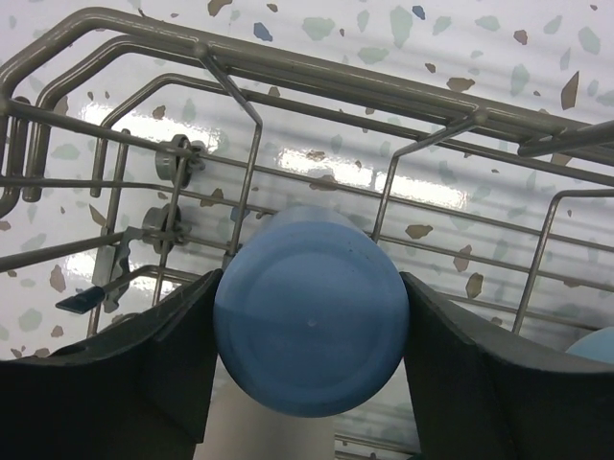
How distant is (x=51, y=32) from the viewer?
0.113 meters

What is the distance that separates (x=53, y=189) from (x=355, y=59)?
0.238 m

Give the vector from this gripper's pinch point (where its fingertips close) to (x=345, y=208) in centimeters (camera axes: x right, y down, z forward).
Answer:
(2.4, -3.8, 12.7)

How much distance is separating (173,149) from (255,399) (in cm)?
16.5

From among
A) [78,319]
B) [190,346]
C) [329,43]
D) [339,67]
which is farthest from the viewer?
[78,319]

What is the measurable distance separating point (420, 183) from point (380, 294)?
179 millimetres

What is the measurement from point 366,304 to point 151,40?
0.359 ft

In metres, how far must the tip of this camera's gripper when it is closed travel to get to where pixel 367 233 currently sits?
0.137

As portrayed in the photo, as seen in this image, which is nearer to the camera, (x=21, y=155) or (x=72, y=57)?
(x=21, y=155)

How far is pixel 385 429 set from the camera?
0.977 ft

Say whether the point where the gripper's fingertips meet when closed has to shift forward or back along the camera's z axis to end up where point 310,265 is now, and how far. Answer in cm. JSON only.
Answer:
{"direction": "back", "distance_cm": 3.7}

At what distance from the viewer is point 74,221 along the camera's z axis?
0.910 ft

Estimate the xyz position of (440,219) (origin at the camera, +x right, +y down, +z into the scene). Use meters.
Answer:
(0.093, -0.012, 0.278)

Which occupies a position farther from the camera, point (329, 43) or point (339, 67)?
point (329, 43)

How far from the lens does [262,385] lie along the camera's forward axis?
4.47 inches

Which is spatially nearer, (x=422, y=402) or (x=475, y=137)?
(x=422, y=402)

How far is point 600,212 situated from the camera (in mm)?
277

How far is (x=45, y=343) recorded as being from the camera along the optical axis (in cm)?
29.0

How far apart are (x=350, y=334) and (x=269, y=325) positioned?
2.5 cm

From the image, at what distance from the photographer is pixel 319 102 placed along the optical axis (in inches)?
10.49

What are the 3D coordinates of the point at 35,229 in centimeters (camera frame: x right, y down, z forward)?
(-20.8, -0.5, 27.8)

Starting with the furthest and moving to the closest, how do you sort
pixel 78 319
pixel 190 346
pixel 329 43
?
pixel 78 319 > pixel 329 43 > pixel 190 346

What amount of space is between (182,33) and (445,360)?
0.114m

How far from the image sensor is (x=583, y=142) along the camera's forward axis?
0.360 feet

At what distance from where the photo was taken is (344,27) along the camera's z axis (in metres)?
0.259

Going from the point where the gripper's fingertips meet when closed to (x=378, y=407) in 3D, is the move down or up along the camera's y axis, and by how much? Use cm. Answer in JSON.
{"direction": "down", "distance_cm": 11.8}

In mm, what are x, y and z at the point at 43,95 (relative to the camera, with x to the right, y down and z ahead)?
(-94, -49, 129)
